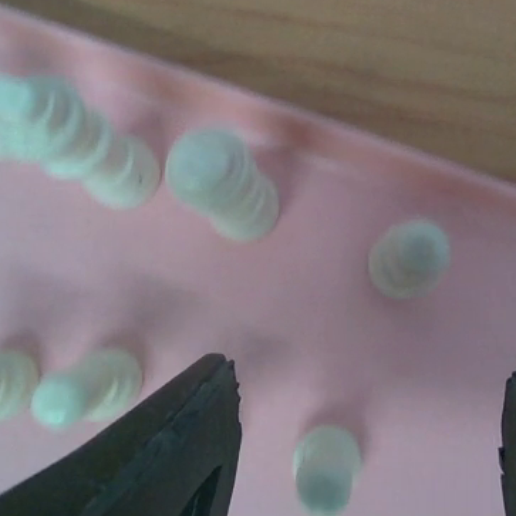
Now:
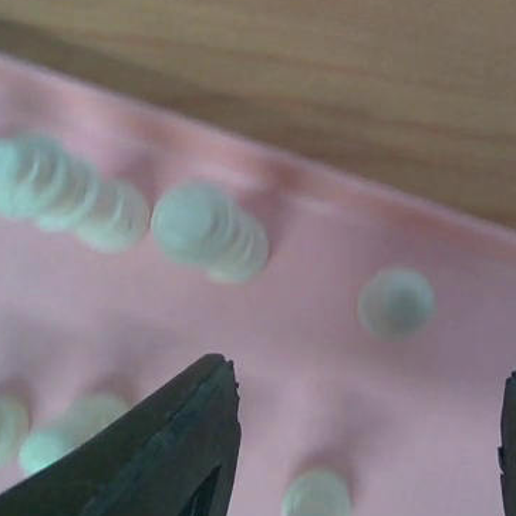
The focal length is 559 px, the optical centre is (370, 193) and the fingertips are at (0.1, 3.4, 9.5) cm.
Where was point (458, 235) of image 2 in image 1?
[470, 192]
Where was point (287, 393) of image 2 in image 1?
[296, 352]
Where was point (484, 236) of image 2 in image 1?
[495, 194]
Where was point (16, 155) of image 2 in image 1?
[30, 94]
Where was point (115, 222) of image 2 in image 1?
[125, 176]
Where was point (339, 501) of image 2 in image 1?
[349, 455]
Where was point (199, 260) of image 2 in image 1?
[212, 209]
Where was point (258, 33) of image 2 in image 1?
out of view
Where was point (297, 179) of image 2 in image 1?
[308, 137]
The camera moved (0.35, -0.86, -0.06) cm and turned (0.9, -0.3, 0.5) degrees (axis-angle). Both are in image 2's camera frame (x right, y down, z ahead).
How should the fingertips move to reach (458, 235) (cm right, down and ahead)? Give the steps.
Match in image 1: (470, 192)
Lens distortion: small
With the camera's turn undone = (470, 192) rotated by (-0.9, 0.3, -0.5) degrees = (473, 200)
Shift in y = 200 - 235 = -35 px
Pixels from centre = 200 - 193 = 7 px
Depth = (focal length * move down - pixels from centre * move ahead) / shift = (559 * (-0.86) - 7 * (-0.06)) / (-35) = (-480.74 - (-0.42)) / (-35) = -480.32 / (-35) = 13.7 cm
Right of the camera = (x - centre x) * depth / focal length = (458 - 370) * 13.7 / 559 = 2.2 cm
Down from the camera = (y - centre y) * depth / focal length = (235 - 193) * 13.7 / 559 = 1.0 cm
From the fingertips = (right, down, depth) - fingertips = (2.2, 1.0, 13.7) - (0.1, 3.4, 9.5) = (2.1, -2.4, 4.2) cm
If I closed now, would that point be between the fingertips? no
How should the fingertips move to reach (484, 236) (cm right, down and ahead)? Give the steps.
Match in image 1: (495, 194)
Lens distortion: small
With the camera's turn undone = (495, 194) rotated by (-0.9, 0.3, -0.5) degrees = (498, 202)
Shift in y = 202 - 236 = -34 px
Pixels from centre = 202 - 193 = 9 px
Depth = (focal length * move down - pixels from centre * move ahead) / shift = (559 * (-0.86) - 9 * (-0.06)) / (-34) = (-480.74 - (-0.54)) / (-34) = -480.2 / (-34) = 14.1 cm
Right of the camera = (x - centre x) * depth / focal length = (484 - 370) * 14.1 / 559 = 2.9 cm
Down from the camera = (y - centre y) * depth / focal length = (236 - 193) * 14.1 / 559 = 1.1 cm
From the fingertips = (right, down, depth) - fingertips = (2.9, 1.1, 14.1) - (0.1, 3.4, 9.5) = (2.8, -2.3, 4.6) cm
If I closed now, would that point be between the fingertips? no
